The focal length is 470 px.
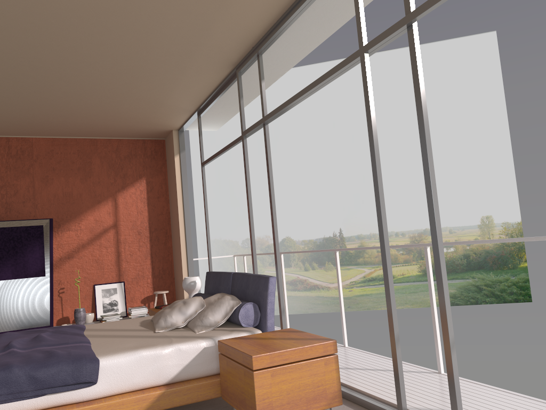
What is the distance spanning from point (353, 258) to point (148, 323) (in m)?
19.8

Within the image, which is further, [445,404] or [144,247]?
[144,247]

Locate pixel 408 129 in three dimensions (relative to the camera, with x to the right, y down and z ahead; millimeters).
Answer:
(6629, -3686, 23099)

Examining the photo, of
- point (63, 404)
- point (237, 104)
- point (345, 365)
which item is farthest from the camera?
point (237, 104)

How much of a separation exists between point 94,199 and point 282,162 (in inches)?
693

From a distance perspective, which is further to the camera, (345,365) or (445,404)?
(345,365)

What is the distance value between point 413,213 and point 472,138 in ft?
14.7

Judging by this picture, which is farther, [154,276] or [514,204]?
[514,204]

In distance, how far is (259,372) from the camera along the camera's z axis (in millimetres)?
2667

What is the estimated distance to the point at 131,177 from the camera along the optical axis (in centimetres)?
779

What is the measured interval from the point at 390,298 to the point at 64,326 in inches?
119

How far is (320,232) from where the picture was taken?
23.9 metres

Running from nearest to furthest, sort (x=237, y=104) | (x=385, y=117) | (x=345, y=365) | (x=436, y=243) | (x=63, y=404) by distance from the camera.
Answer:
(x=436, y=243) < (x=63, y=404) < (x=345, y=365) < (x=237, y=104) < (x=385, y=117)

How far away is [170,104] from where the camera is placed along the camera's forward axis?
20.7 feet

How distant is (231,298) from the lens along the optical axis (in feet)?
12.5

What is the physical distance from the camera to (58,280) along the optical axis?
716cm

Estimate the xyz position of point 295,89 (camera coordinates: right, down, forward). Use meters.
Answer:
(1.18, -6.03, 24.70)

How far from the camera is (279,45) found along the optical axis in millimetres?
4737

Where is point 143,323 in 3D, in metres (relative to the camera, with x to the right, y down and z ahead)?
(-1.19, 1.09, 4.36)

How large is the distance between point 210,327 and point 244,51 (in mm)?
2771

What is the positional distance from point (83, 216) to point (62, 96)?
235cm

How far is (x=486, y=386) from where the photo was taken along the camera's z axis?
3271 mm

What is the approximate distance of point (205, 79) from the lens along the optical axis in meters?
5.48
